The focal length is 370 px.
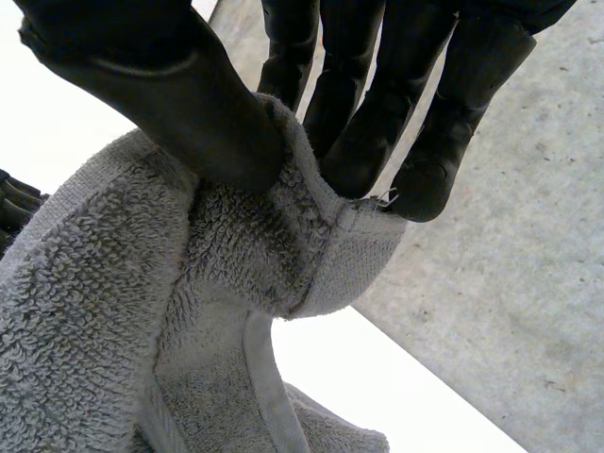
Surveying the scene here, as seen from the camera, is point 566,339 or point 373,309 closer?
point 566,339

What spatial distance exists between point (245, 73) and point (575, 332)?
795mm

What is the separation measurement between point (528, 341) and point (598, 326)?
0.302ft

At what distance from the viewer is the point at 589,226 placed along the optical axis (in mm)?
537

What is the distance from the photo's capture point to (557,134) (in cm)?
55.8

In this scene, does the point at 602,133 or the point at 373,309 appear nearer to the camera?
the point at 602,133

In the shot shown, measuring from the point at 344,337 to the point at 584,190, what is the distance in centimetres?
42.1

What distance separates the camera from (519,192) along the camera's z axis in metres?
0.581

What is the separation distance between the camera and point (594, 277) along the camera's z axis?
1.747 ft

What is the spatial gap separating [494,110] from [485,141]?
5.0 centimetres

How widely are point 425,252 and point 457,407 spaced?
25.2cm

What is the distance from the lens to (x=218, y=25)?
0.898 meters

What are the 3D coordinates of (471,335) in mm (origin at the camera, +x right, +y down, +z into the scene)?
(285, 185, 611)

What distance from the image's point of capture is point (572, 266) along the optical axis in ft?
1.789

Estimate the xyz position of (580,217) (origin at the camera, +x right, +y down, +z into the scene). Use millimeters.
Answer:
(415, -9, 541)

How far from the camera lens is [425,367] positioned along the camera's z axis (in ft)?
2.102

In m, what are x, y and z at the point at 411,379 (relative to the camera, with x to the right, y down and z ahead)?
(0.181, 0.250, 0.591)

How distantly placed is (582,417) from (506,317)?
16.5 centimetres

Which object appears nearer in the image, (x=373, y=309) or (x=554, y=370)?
(x=554, y=370)

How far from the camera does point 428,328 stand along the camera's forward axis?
644mm

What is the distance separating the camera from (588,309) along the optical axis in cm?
53.5
